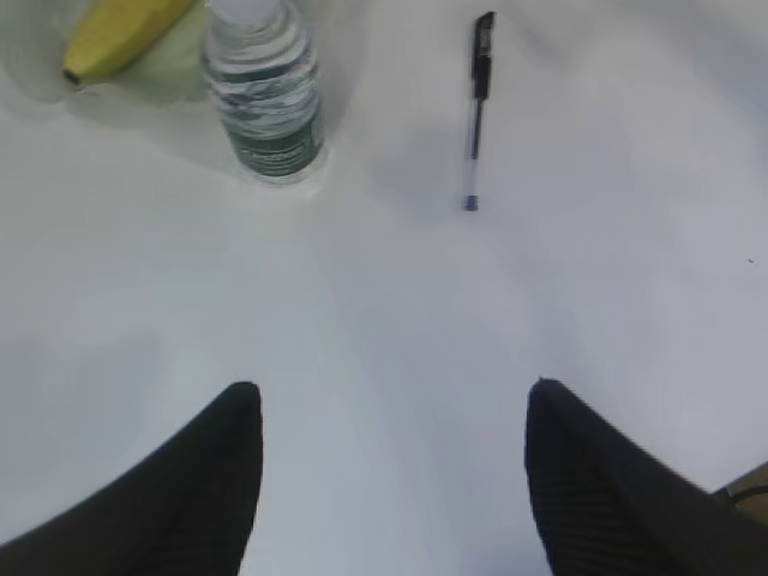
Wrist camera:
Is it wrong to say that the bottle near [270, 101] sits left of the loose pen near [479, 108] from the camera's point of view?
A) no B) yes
A
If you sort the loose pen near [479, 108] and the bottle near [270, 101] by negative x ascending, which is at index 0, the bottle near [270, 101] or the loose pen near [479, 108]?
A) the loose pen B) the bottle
A
